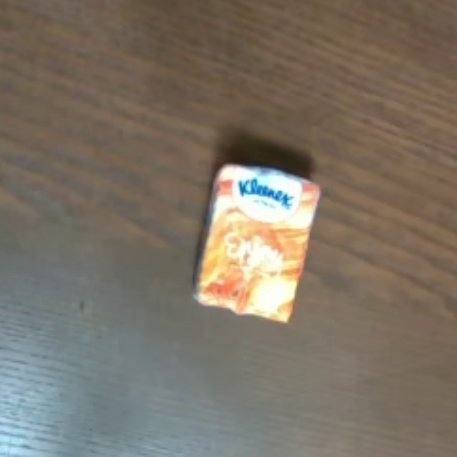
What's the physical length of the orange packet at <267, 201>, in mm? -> roughly 75 millimeters
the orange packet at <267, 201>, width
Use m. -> roughly 0.053 meters
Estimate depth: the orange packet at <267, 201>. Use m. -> roughly 0.311 meters
